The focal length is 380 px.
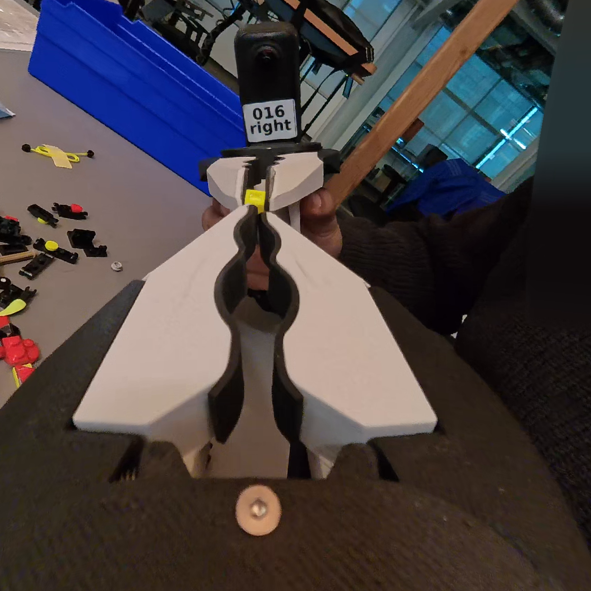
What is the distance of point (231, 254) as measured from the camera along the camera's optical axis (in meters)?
0.104

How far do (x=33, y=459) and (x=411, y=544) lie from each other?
55 mm

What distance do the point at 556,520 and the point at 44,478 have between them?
2.89 inches

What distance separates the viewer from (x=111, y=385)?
2.77 inches

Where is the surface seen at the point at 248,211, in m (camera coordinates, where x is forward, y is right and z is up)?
(0.124, -0.017, 0.029)

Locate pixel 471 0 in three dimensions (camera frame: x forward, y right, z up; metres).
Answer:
(4.098, 1.956, 3.361)

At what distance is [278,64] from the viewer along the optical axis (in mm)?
249

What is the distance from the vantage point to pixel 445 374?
79 millimetres

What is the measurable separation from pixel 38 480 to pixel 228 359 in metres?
0.035

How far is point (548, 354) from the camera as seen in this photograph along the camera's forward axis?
256mm

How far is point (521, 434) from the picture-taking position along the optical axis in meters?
0.070

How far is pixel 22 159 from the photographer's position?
0.298m

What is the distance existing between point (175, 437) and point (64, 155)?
1.230 feet

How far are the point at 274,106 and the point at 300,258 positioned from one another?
21.0cm

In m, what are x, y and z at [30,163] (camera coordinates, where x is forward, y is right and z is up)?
(0.301, -0.232, 0.116)

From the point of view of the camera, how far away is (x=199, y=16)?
3994 millimetres

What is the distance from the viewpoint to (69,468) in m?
0.059
